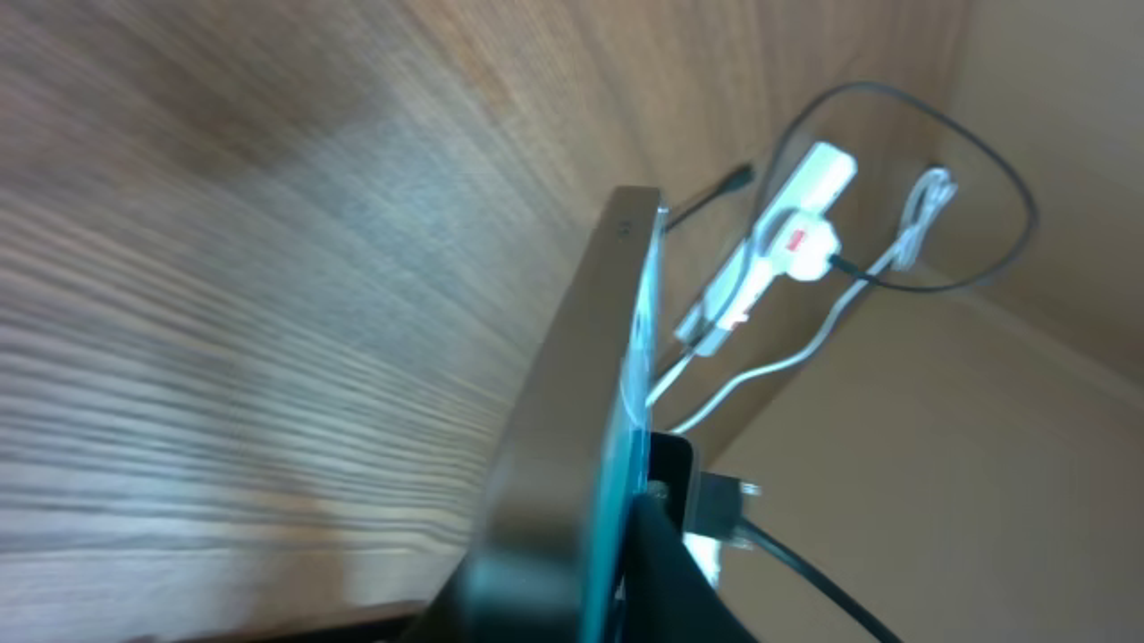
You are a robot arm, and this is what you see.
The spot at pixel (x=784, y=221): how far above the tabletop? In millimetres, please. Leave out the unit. 23
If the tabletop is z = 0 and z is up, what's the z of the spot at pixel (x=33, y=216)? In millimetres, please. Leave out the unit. 0
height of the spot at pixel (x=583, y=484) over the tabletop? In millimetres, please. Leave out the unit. 185
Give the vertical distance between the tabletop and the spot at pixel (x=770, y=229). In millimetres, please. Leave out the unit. 17
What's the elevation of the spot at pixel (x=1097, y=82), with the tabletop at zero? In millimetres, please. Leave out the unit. 113
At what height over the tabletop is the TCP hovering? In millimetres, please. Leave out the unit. 177
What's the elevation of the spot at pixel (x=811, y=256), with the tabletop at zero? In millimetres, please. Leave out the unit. 56
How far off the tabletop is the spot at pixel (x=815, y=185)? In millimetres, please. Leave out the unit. 23
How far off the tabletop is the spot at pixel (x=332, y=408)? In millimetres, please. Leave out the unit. 0
